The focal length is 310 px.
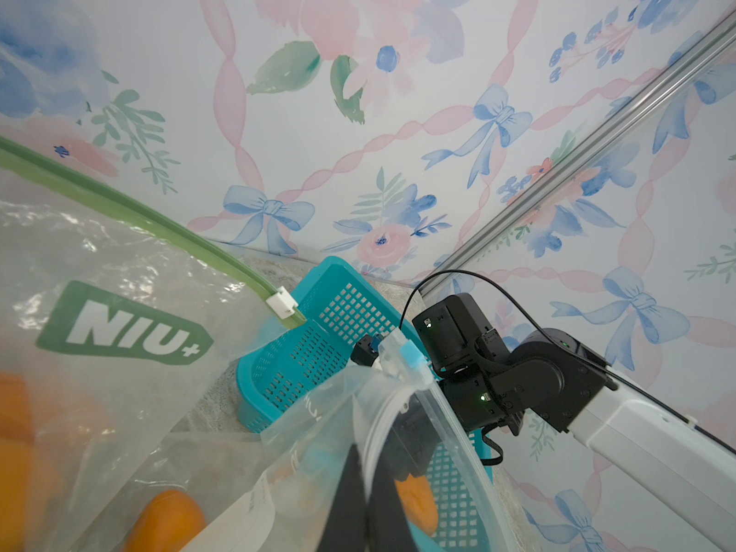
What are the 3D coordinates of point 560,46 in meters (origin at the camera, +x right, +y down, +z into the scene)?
(0.285, -0.317, 0.461)

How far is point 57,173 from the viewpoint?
0.111 metres

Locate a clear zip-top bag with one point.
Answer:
(410, 396)

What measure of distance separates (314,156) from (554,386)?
0.394 metres

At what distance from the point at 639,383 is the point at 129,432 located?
729 mm

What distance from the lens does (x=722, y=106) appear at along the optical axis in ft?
1.730

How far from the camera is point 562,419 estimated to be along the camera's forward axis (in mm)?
264

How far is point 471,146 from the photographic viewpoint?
0.548 metres

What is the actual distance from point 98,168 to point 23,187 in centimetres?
32.9

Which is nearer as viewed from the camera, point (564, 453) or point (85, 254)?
point (85, 254)

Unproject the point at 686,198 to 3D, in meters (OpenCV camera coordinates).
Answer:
(0.556, -0.128, 0.541)

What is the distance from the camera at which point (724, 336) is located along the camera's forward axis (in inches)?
19.16

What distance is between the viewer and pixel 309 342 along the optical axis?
1.583ft

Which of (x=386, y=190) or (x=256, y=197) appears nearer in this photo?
(x=256, y=197)

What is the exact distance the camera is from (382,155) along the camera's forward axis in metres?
0.495

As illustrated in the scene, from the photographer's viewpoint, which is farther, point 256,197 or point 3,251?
point 256,197

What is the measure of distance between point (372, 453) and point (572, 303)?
2.273 feet

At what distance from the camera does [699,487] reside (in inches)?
9.03
